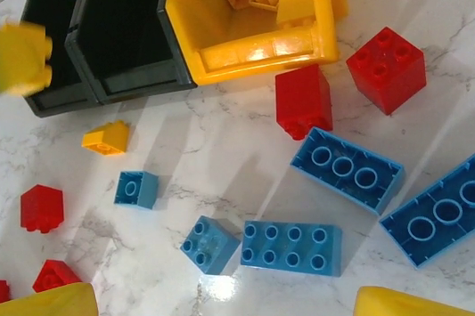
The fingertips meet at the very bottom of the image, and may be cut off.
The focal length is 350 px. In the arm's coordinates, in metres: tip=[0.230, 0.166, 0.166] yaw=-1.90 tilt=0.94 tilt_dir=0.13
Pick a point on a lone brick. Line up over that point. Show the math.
Lone brick: pixel (106, 138)
Where the gripper would land: (356, 307)
Error right in the image ≈ -0.211 m
Error up in the image ≈ 0.155 m
Image right, in the arm's axes = (cos(yaw), sin(yaw)) = (cos(-1.90), sin(-1.90)) = (-0.323, -0.946)
Image up, in the arm's axes = (-sin(yaw), cos(yaw)) = (0.946, -0.323)
Move = error right · image right + error up · image up = -0.211 · (-0.323, -0.946) + 0.155 · (0.946, -0.323) = (0.215, 0.150) m
Goal = tip + move = (0.230, 0.166) + (0.215, 0.150) = (0.445, 0.316) m
Distance to move = √(0.215² + 0.150²) = 0.262 m
Lined up before the move (within 0.02 m)? 0.262 ≥ 0.02, so no
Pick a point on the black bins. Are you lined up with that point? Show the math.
Black bins: pixel (130, 23)
Where the gripper would land: (356, 307)
Error right in the image ≈ -0.194 m
Error up in the image ≈ 0.290 m
Image right, in the arm's axes = (cos(yaw), sin(yaw)) = (cos(-1.90), sin(-1.90)) = (-0.323, -0.946)
Image up, in the arm's axes = (-sin(yaw), cos(yaw)) = (0.946, -0.323)
Move = error right · image right + error up · image up = -0.194 · (-0.323, -0.946) + 0.290 · (0.946, -0.323) = (0.337, 0.090) m
Goal = tip + move = (0.230, 0.166) + (0.337, 0.090) = (0.567, 0.256) m
Distance to move = √(0.337² + 0.090²) = 0.349 m
Lined up (within 0.02 m)? 0.349 ≥ 0.02, so no
